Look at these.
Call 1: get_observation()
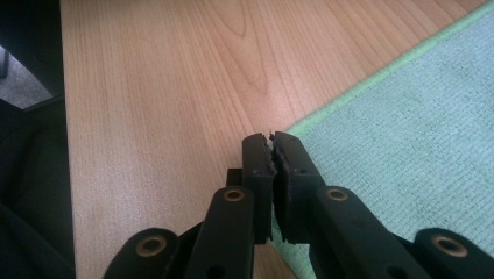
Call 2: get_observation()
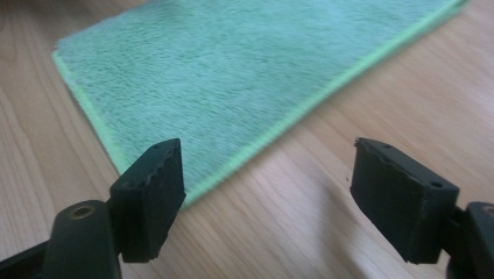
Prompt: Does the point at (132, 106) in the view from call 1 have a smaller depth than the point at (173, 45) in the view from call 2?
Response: Yep.

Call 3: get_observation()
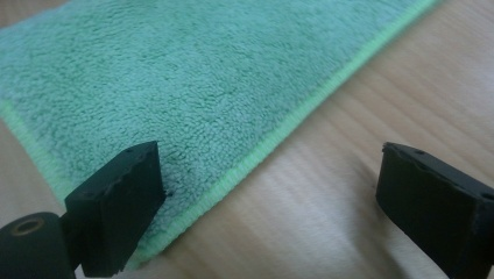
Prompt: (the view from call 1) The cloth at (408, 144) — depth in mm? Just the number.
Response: 117

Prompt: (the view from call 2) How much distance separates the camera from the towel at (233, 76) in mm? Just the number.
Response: 149

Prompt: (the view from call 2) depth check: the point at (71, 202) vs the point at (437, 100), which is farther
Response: point at (437, 100)

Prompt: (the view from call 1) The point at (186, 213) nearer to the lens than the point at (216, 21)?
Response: Yep.

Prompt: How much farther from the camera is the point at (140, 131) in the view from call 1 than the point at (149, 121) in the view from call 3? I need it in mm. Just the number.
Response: 24

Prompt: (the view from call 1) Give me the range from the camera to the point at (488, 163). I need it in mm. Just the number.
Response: 112

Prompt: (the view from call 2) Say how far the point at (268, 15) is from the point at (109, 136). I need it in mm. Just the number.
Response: 125

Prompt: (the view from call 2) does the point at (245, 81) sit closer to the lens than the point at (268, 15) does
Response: Yep.

